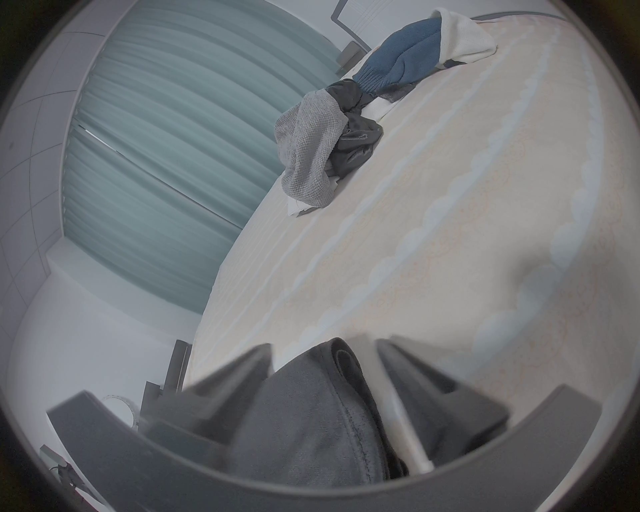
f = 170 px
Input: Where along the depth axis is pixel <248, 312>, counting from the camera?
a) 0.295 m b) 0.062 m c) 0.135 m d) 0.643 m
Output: a
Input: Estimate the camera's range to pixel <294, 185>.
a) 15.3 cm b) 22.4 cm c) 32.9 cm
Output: b
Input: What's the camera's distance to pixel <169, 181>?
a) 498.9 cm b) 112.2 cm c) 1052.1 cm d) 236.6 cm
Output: b
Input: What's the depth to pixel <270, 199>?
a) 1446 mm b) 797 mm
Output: b
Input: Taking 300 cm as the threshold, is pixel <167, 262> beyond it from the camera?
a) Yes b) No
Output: b
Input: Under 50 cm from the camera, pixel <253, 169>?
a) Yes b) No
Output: b
